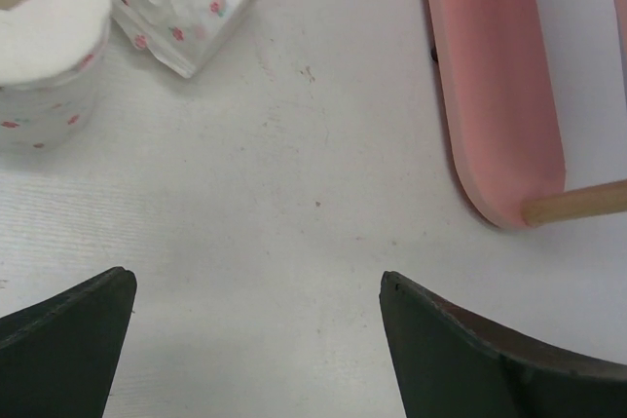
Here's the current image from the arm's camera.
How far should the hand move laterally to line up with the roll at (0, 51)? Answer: Left 12.0 cm
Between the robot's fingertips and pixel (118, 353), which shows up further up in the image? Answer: The robot's fingertips
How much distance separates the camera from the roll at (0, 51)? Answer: 19.2 cm
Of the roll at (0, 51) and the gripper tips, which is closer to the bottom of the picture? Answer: The gripper tips
